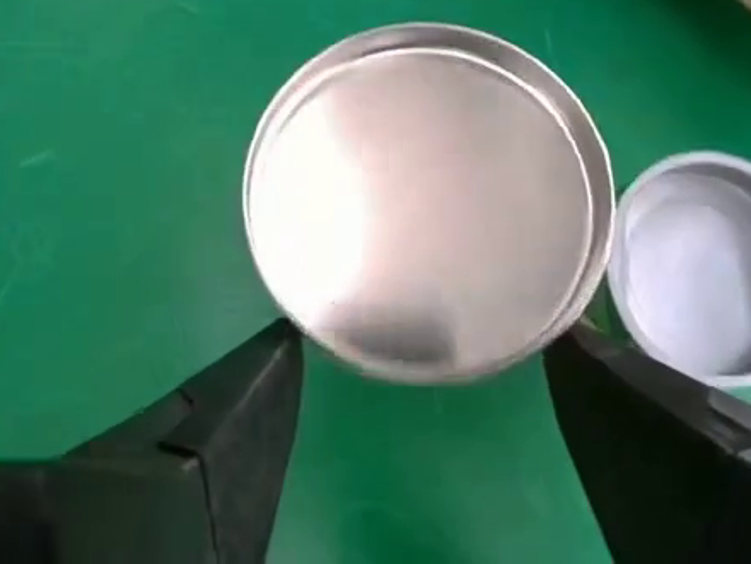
Your fingertips get to the silver lid located at x=417, y=190 if you move the hand 0.4 centimeters to the left, 3.0 centimeters up and 0.8 centimeters forward.
